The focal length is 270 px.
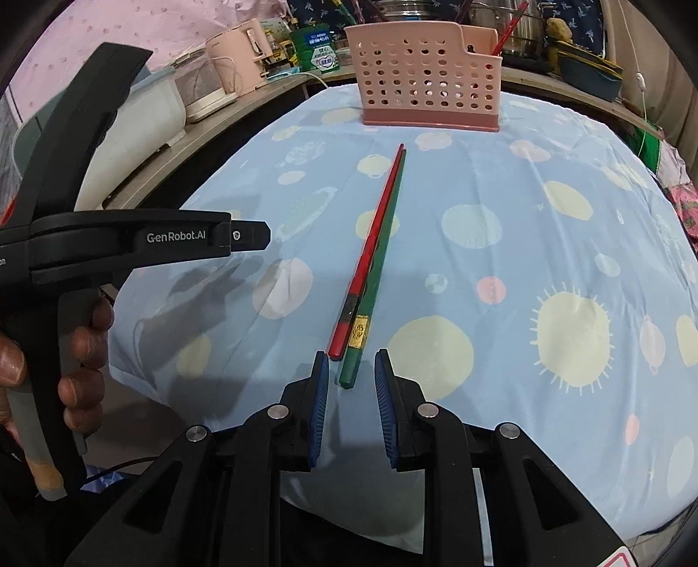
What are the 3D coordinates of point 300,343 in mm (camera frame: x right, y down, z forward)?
(-29, 29, 154)

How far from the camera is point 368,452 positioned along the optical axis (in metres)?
0.113

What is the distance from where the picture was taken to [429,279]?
0.160 metres

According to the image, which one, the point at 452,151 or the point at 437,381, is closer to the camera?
the point at 437,381

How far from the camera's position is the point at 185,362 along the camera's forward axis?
16.1 cm

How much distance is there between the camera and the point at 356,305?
6.15 inches

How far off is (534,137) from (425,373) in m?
0.322

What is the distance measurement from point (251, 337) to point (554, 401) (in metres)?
0.182

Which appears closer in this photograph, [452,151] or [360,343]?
[360,343]

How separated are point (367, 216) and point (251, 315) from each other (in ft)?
0.370

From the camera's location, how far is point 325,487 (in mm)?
106

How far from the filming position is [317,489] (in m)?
0.106

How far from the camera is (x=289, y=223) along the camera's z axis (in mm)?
218

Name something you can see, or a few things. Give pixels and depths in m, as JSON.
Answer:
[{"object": "green chopstick", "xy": [381, 261], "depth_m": 0.172}, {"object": "pink perforated utensil holder", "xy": [430, 78], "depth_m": 0.232}, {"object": "blue spotted tablecloth", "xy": [502, 261], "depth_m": 0.156}]

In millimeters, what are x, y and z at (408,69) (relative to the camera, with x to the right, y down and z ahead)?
(68, -262, 230)

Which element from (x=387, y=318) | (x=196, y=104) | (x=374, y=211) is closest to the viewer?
(x=387, y=318)

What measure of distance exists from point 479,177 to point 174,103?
590 mm

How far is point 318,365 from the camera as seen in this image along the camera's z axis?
0.343 feet
